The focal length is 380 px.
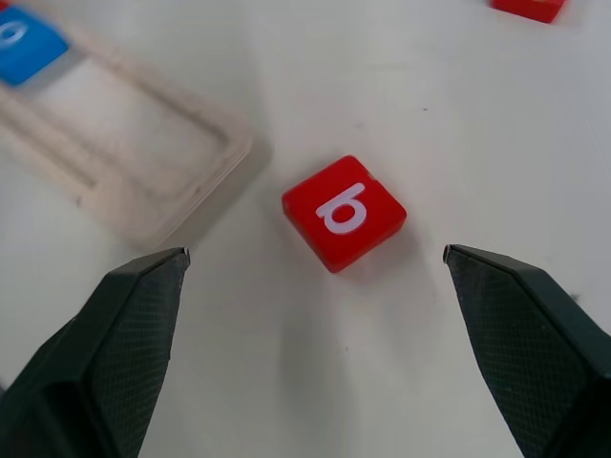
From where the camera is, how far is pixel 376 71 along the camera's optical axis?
0.556 ft

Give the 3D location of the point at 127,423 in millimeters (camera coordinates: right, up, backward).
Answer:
(-30, -34, -66)

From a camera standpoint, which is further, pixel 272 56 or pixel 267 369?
pixel 272 56

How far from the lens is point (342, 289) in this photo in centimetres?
13.5

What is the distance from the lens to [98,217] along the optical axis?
143 mm

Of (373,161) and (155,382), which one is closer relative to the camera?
(155,382)

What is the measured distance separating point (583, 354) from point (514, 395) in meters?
0.020

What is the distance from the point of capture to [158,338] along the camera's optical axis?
0.263 ft

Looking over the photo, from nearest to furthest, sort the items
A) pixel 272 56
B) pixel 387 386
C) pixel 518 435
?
1. pixel 518 435
2. pixel 387 386
3. pixel 272 56

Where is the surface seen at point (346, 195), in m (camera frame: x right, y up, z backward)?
(0.017, 0.012, -0.133)

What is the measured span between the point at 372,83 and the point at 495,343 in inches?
4.94

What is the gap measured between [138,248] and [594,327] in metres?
0.132

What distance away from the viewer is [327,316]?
13.1 centimetres

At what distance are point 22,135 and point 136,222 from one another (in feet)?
0.232

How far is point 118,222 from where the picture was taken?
14.2 centimetres

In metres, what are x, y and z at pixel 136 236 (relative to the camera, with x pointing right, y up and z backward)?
(-0.060, -0.002, -0.139)

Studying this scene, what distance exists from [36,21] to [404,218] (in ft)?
0.615

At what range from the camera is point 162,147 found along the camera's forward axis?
154mm

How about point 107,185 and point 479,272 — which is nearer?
point 479,272

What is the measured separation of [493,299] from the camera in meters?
0.080

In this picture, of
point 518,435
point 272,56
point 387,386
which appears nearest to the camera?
point 518,435

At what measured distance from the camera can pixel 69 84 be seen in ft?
0.562

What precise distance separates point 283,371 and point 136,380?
6.4 centimetres
